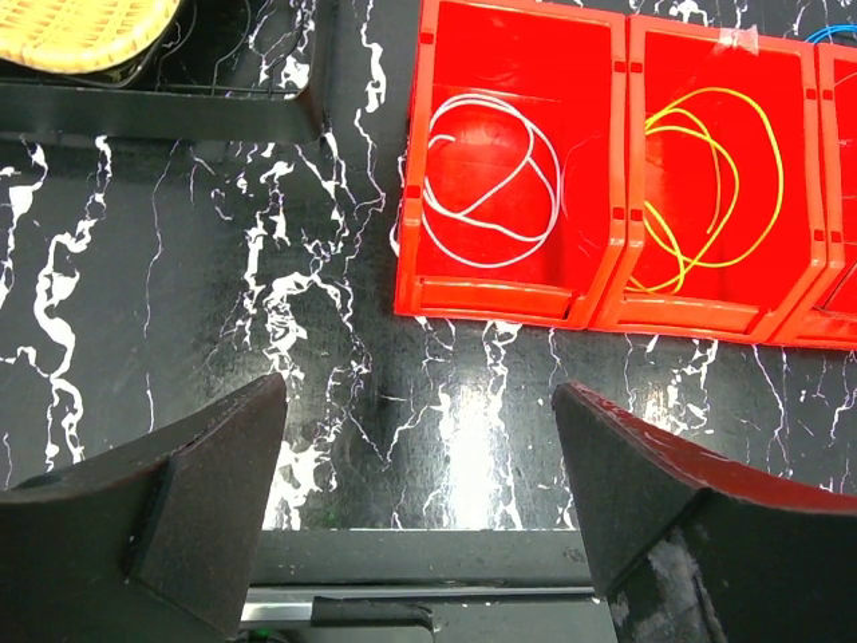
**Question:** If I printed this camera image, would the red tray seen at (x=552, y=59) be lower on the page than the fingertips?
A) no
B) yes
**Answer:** A

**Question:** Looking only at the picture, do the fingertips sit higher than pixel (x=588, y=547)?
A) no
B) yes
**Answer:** B

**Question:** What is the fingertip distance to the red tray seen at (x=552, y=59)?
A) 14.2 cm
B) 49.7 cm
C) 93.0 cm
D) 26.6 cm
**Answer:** D

